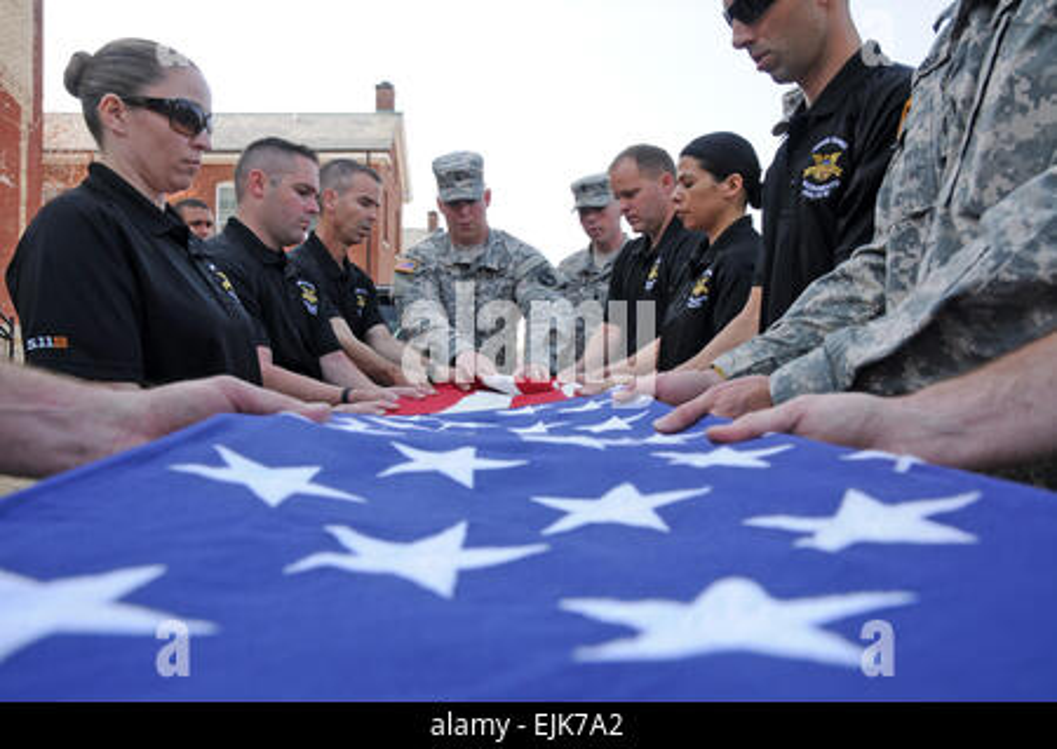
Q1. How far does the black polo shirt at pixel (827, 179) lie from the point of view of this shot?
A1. It's roughly 158 cm from the lens.

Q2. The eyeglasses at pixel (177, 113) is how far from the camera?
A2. The eyeglasses at pixel (177, 113) sits about 161 cm away.

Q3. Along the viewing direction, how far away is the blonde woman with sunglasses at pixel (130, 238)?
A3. 145 cm from the camera.

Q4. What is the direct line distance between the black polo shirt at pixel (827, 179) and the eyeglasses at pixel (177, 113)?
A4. Around 97 cm.

